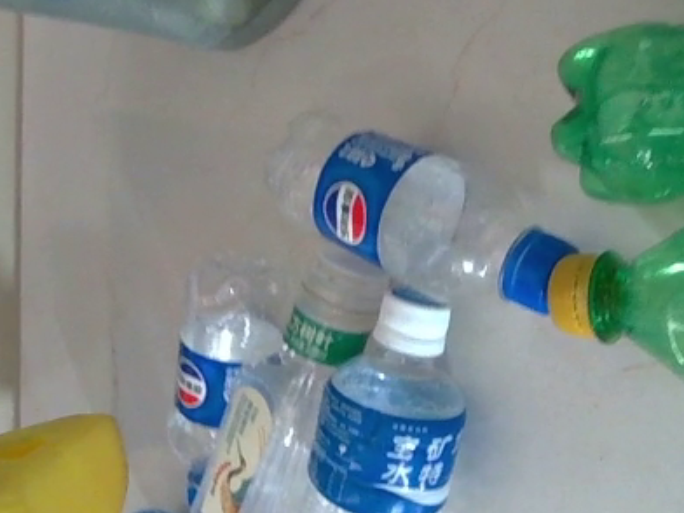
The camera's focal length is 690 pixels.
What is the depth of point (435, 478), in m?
0.281
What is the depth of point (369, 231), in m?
0.288
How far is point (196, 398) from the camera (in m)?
0.366
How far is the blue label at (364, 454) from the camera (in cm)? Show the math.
Physical size ≈ 5.9 cm
Endpoints: (315, 443), (451, 474)
Size in the image = sqrt((451 - 315)^2 + (474 - 443)^2) = 139 px
Depth = focal length * physical size / size in the image = 690 * 5.9 / 139 = 29.3 cm
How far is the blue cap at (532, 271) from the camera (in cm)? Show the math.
Physical size ≈ 2.8 cm
Endpoints: (518, 302), (550, 235)
Size in the image = sqrt((550 - 518)^2 + (302 - 235)^2) = 74 px
Depth = focal length * physical size / size in the image = 690 * 2.8 / 74 = 26.1 cm
